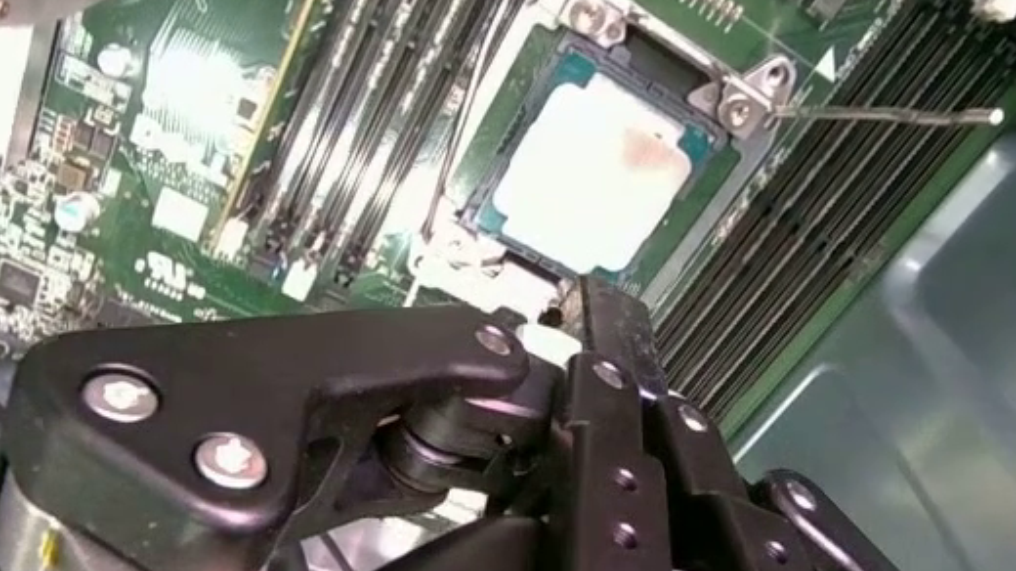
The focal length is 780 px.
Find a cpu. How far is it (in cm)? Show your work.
Pixel: (592, 182)
Edge pixels: (543, 254), (641, 102)
Apparent span = sqrt((641 - 543)^2 + (254 - 102)^2) = 181 px
Physical span ≈ 4.8 cm
Depth = focal length * physical span / apparent span = 780 * 4.8 / 181 = 20.7 cm
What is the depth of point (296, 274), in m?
0.212
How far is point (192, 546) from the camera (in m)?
0.067
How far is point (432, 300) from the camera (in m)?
0.234
